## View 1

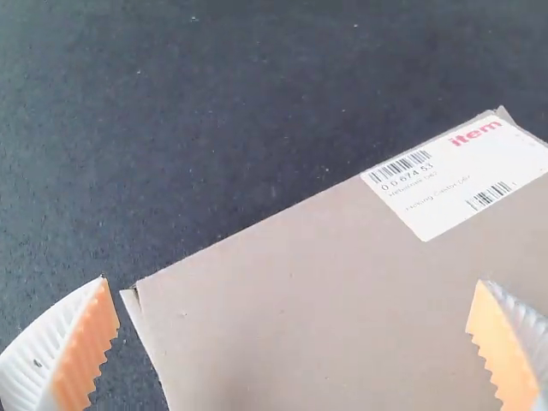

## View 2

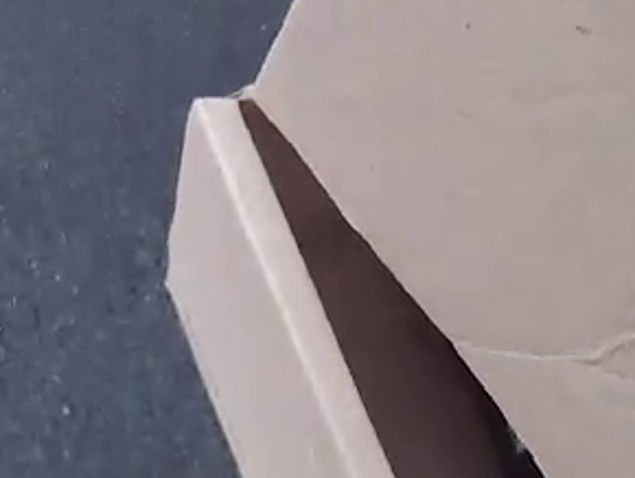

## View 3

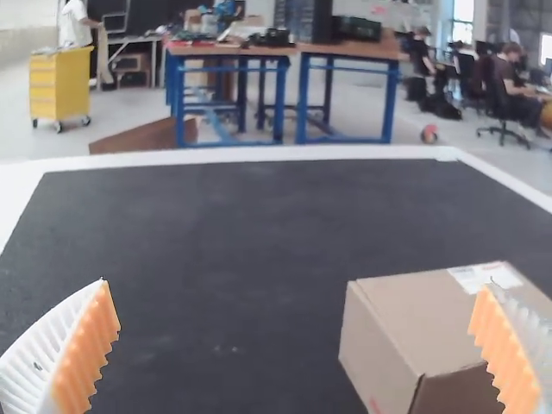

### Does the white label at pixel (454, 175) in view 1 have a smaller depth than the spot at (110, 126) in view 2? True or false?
True

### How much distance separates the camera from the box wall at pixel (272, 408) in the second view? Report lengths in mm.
191 mm

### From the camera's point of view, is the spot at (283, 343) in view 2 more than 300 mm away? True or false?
False

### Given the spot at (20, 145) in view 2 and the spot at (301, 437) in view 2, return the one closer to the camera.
The spot at (301, 437) in view 2

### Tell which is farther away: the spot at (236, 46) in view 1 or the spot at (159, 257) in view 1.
The spot at (236, 46) in view 1

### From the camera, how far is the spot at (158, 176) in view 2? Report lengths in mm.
260 mm

